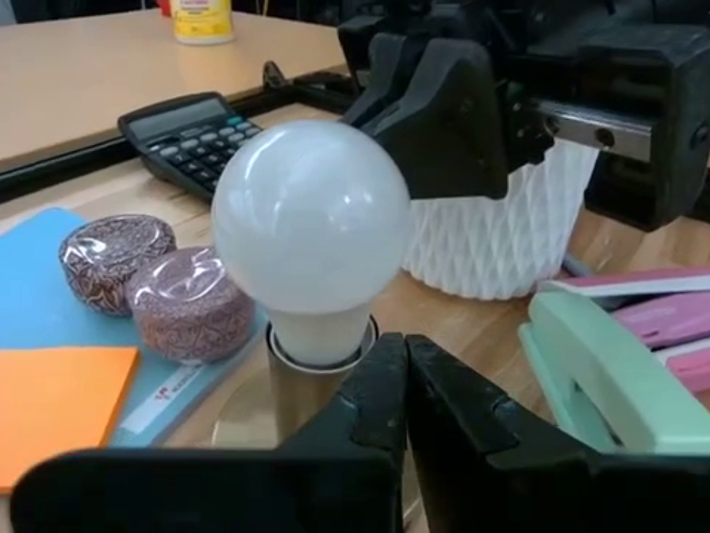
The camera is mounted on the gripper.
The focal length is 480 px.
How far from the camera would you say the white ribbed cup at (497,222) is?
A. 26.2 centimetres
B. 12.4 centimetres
A.
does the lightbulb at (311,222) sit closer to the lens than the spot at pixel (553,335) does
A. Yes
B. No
A.
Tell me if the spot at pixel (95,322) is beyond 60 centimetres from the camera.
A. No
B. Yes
A.
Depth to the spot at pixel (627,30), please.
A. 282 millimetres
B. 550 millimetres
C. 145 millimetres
C.
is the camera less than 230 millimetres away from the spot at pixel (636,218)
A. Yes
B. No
A.
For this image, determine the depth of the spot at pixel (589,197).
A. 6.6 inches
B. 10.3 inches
A.
